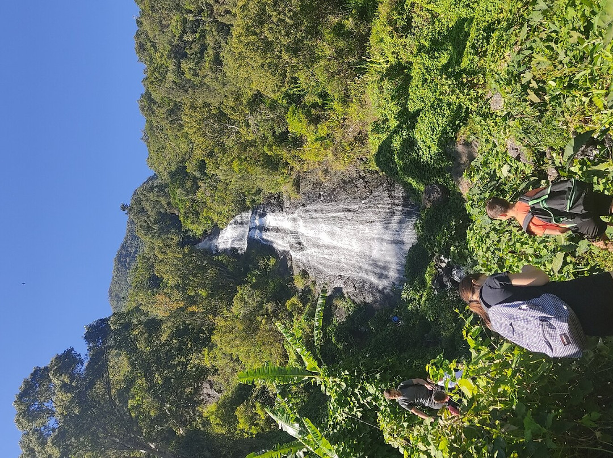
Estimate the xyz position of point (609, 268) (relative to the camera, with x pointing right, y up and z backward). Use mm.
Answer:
(4087, -540, -5148)

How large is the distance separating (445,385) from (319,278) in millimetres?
14100

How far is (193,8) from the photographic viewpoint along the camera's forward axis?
24.3 metres

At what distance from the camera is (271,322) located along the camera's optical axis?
19.1 meters

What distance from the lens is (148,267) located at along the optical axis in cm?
3041

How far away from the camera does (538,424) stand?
119 inches

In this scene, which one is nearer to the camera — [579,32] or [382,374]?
[579,32]

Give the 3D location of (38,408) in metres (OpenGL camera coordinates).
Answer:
(-14.03, -9.42, -20.00)

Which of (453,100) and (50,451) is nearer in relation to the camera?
(453,100)

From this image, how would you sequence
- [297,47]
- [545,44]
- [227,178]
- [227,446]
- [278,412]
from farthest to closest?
1. [227,178]
2. [227,446]
3. [297,47]
4. [278,412]
5. [545,44]

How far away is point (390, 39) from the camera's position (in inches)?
448

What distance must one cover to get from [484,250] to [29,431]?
76.7 feet

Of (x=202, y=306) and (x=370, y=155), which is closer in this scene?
(x=370, y=155)

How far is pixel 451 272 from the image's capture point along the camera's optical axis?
10.6 m

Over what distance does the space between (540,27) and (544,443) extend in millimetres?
6125

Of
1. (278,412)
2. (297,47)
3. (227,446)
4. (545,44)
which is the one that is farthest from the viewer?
(227,446)

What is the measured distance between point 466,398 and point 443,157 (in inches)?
294

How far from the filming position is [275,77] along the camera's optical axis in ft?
49.3

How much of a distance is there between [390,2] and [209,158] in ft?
42.2

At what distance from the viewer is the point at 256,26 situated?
46.5 feet

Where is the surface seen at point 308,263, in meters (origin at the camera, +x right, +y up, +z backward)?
(0.10, -1.75, -19.42)

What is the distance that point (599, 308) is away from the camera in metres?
3.60

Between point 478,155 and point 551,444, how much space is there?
685 cm
